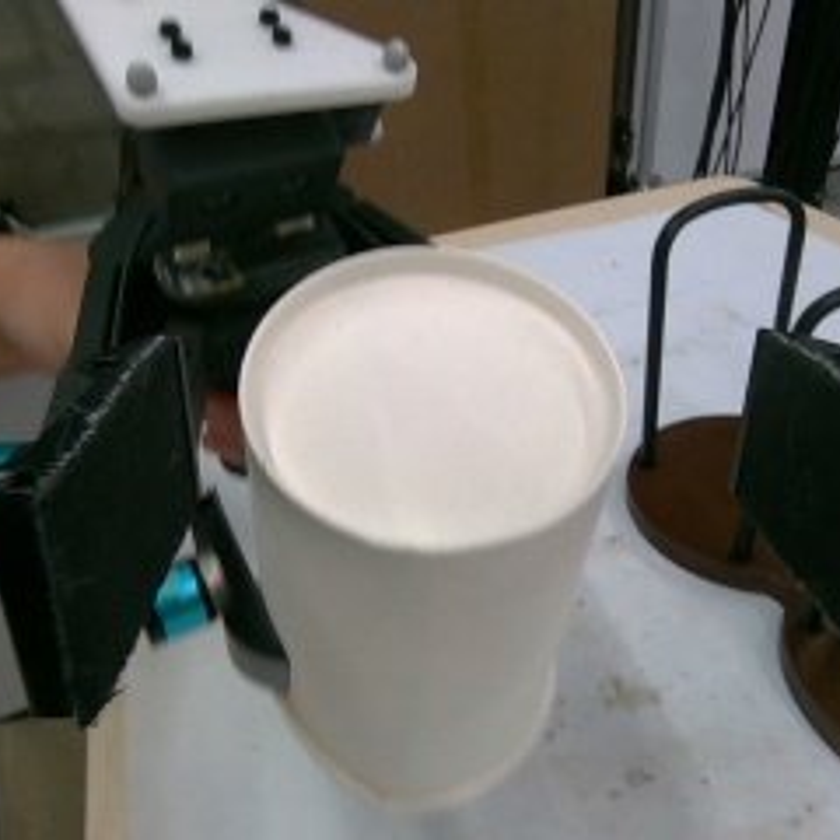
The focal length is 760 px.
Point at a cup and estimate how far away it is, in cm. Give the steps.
Location: (435, 404)
Opposite edges: (252, 482), (580, 571)
Apparent span = √((580 - 252)² + (571 - 482)²) = 340 px
Actual span ≈ 5.7 cm
Depth = focal length × actual span / apparent span = 760 × 5.7 / 340 = 12.7 cm
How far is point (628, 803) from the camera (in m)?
0.24
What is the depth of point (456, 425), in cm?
12.1
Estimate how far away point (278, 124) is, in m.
0.17
